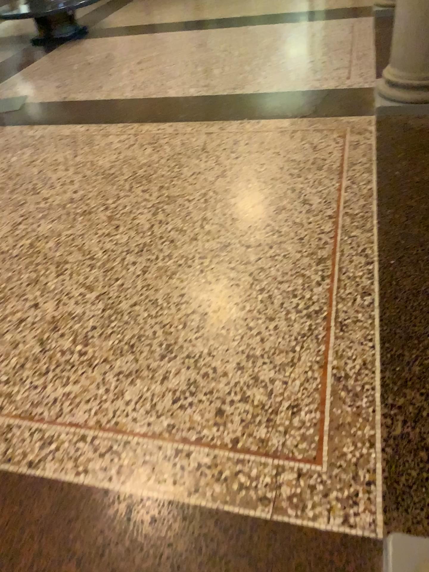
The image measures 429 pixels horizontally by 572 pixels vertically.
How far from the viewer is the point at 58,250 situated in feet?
8.09

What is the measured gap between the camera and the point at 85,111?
405 centimetres

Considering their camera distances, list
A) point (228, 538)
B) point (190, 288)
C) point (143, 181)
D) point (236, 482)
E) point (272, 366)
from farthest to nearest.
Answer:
point (143, 181), point (190, 288), point (272, 366), point (236, 482), point (228, 538)

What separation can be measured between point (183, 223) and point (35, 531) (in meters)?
1.58

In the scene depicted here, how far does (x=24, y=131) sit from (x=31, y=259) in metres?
1.89

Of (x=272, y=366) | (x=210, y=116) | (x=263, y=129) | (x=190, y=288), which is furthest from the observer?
(x=210, y=116)

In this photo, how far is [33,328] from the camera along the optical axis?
6.67 feet

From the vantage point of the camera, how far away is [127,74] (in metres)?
4.81

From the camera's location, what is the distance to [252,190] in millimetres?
2697

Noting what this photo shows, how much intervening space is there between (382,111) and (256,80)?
4.24 feet

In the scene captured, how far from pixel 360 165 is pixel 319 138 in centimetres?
46

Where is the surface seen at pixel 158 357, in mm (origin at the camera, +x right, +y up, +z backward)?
(-211, -298, -1818)

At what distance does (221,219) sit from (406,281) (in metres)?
0.99

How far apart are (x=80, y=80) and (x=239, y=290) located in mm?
3753

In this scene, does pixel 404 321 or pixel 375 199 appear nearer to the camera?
pixel 404 321

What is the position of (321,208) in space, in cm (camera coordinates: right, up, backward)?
(57, 38, -247)

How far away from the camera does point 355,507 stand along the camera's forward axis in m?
1.30

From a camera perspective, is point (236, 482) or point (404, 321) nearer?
point (236, 482)

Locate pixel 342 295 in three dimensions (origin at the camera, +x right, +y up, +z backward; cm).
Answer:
(53, -6, -196)

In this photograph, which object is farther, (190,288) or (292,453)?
(190,288)

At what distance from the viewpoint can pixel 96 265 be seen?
2312mm

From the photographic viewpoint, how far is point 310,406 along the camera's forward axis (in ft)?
5.15

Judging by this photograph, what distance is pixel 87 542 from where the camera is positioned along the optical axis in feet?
4.30
